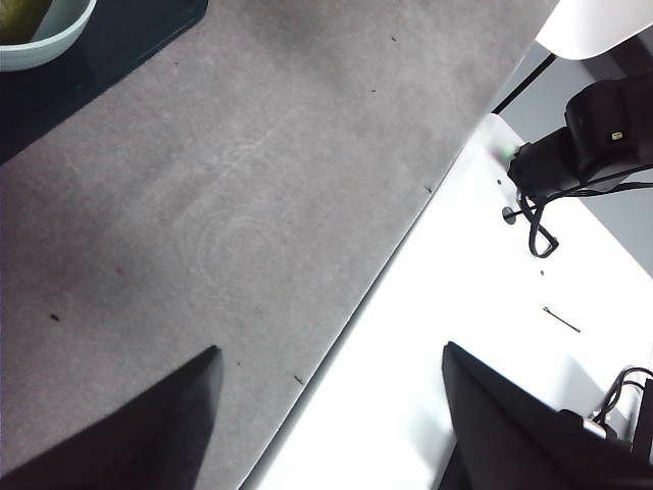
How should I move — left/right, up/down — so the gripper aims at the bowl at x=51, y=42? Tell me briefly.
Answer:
Jog 15.8 cm left and 8.7 cm up.
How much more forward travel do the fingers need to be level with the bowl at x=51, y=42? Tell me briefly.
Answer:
17.6 cm along the approach axis.
